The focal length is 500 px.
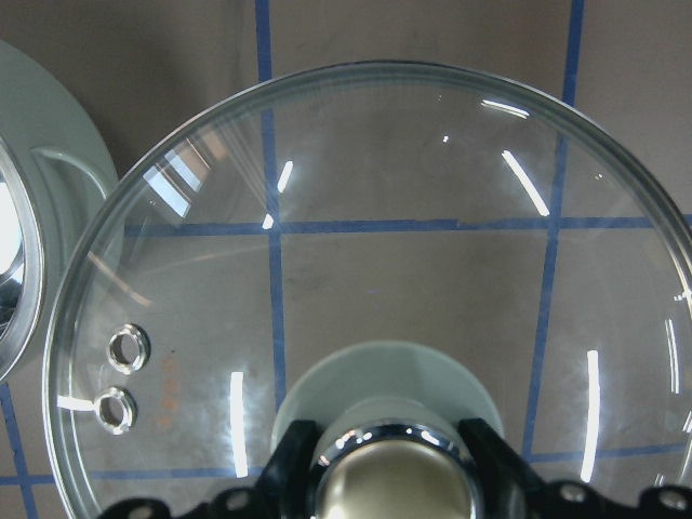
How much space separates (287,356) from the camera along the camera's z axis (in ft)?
1.171

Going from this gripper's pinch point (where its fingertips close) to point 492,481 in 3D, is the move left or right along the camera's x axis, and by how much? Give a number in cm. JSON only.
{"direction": "right", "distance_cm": 2.3}

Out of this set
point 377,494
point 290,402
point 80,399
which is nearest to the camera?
point 377,494

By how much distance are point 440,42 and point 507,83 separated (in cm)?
21.0

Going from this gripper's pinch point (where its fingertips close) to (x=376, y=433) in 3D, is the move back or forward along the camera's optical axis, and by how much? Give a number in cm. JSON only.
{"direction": "back", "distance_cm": 3.5}

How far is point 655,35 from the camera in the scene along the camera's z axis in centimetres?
38.2

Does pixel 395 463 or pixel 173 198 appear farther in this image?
pixel 173 198

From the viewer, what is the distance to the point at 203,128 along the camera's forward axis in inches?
7.63

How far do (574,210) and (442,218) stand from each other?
0.330ft

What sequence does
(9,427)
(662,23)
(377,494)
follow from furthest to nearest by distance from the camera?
(9,427)
(662,23)
(377,494)

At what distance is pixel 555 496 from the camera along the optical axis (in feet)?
0.347

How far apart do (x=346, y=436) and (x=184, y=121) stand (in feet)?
1.054

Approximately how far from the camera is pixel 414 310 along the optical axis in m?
0.435

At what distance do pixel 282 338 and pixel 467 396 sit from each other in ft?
0.804

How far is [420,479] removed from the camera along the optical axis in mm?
119

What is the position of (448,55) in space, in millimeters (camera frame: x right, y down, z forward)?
(72, -152, 378)

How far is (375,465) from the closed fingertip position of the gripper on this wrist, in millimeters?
41

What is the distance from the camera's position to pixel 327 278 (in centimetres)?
40.3

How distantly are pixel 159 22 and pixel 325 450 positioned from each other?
34.6 cm

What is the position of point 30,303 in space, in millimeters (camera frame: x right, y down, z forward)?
(-184, 27, 284)

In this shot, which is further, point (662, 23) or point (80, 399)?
point (662, 23)

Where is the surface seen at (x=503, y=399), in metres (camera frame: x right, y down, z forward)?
(0.137, 0.130, 0.454)

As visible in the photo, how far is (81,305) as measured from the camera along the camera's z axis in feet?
0.673

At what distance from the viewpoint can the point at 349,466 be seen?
12.0 centimetres

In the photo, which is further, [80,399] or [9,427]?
[9,427]

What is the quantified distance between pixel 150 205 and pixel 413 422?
14.3 cm

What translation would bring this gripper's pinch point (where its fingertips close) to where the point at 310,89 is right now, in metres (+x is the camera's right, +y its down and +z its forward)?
(-0.027, -0.124, 0.032)
